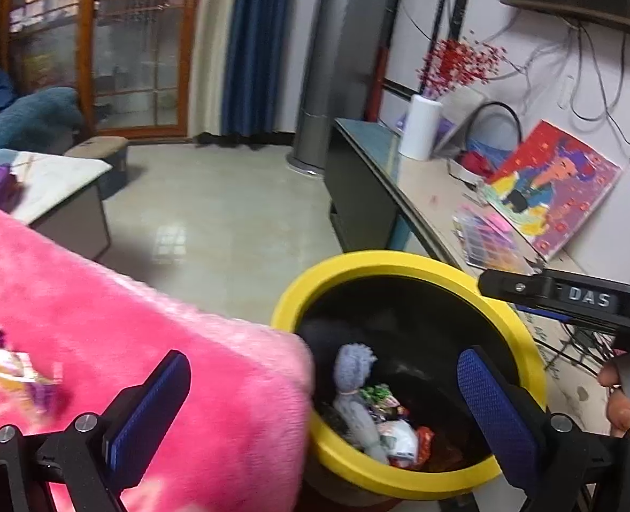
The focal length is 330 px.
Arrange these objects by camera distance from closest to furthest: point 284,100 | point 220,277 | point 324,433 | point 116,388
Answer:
point 116,388, point 324,433, point 220,277, point 284,100

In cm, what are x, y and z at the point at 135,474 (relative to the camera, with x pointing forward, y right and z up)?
(6.2, -4.7, -5.6)

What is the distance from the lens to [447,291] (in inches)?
14.43

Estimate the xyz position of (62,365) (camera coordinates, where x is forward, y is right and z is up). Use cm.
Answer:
(15.2, -15.8, -6.6)

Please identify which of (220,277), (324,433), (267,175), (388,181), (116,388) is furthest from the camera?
(267,175)

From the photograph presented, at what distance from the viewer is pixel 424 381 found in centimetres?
42.7

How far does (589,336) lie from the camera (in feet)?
1.358

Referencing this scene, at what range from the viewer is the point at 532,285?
16.0 cm

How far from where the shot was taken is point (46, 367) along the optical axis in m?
0.146

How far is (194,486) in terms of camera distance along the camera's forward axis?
4.69 inches

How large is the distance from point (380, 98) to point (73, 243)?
1.659 metres

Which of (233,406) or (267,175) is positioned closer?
(233,406)

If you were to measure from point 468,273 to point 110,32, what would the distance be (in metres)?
2.501

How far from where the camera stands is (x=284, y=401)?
169 mm

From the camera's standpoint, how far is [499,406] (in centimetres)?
7.7

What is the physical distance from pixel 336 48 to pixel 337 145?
26.48 inches

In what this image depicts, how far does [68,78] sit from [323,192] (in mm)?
2041

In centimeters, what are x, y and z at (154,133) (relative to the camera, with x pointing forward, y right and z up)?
(193.3, -108.7, 83.4)

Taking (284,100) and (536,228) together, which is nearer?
(536,228)

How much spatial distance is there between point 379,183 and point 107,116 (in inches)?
86.50

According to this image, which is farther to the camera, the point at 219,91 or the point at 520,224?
the point at 219,91

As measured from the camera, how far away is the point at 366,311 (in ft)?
1.301

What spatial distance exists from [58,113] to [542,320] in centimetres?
234.2
